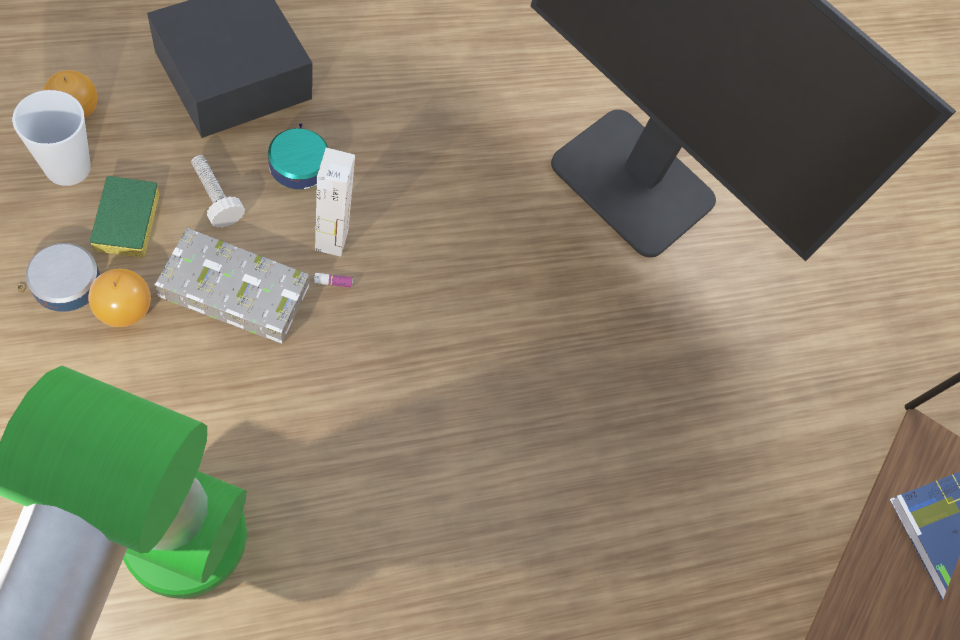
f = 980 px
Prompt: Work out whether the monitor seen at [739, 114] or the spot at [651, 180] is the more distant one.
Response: spot at [651, 180]

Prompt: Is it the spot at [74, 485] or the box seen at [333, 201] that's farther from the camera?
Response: box seen at [333, 201]

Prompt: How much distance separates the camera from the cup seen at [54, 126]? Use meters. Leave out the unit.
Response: 1.30

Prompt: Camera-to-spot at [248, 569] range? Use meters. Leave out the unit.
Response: 1.16

